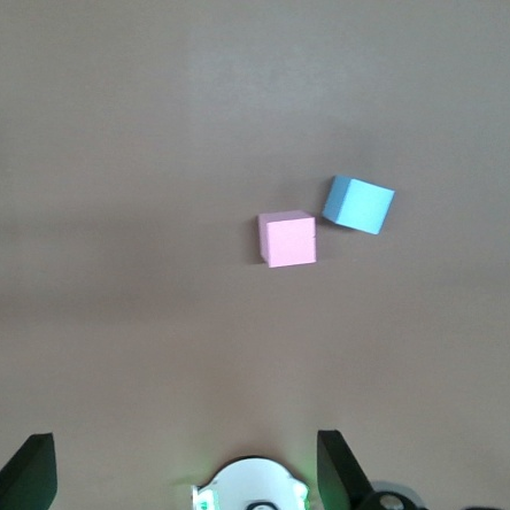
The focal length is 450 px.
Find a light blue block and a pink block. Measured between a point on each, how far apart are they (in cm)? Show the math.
Light blue block: at (357, 203), depth: about 57.0 cm
Pink block: at (286, 232), depth: about 57.0 cm
Difference in the image plane: about 9.9 cm
Depth difference = 57.0 - 57.0 = 0.0 cm
Total distance = sqrt(difference in the image plane^2 + depth difference^2) = sqrt(9.9^2 + 0.0^2) = 9.9 cm
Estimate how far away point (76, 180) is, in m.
0.585
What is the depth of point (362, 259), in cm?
65.3
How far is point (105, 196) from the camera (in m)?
0.595
